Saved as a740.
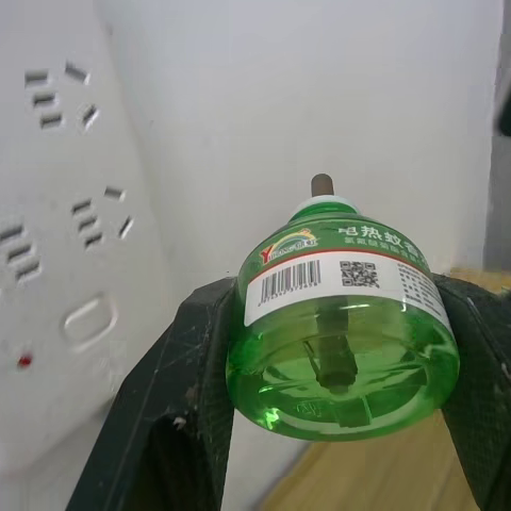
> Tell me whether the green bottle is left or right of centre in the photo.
right
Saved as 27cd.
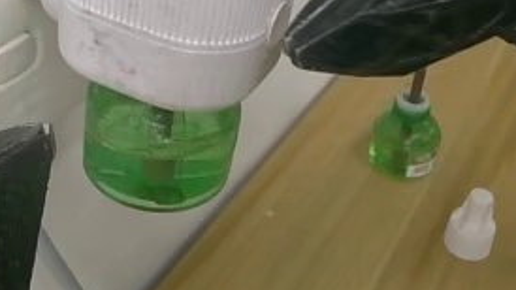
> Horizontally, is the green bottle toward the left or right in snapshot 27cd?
left
